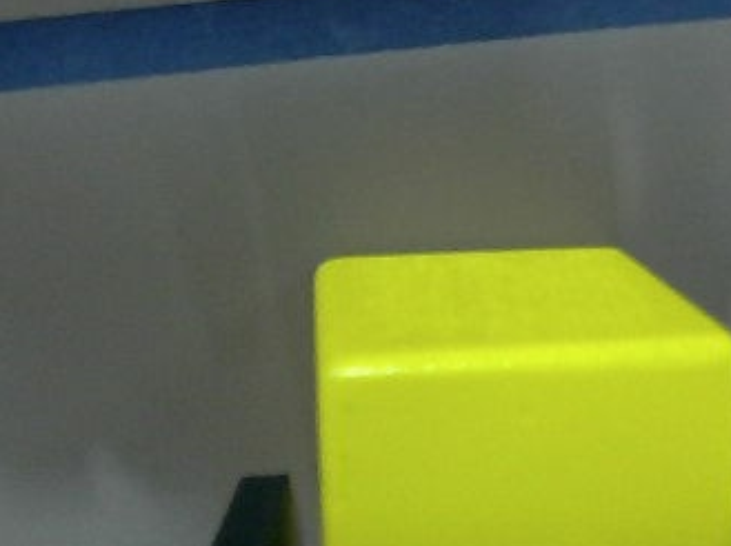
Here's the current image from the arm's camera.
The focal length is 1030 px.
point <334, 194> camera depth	0.164 meters
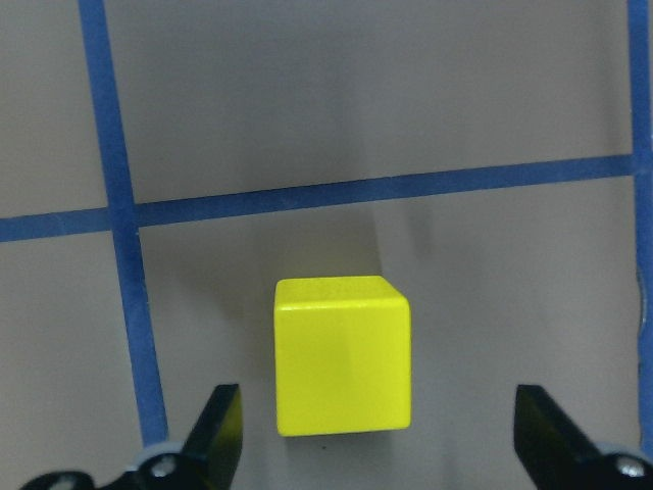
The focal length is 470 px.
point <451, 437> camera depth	0.221 meters
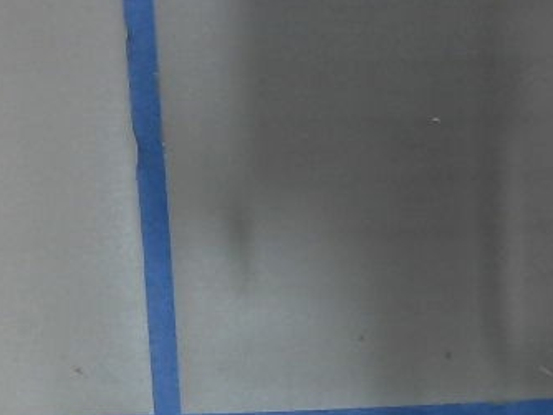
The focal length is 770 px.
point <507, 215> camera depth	0.277 meters
